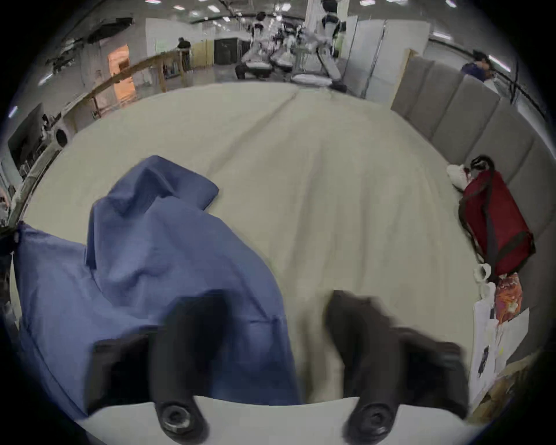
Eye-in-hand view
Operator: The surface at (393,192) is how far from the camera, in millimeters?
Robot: ~183 mm.
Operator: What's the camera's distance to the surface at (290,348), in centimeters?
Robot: ~8 cm.
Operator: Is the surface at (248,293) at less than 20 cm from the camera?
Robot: Yep.
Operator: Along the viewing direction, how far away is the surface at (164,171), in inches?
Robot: ~5 in.
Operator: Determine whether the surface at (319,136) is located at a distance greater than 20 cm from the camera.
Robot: Yep.
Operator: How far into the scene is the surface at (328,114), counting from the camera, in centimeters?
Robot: ~31 cm.
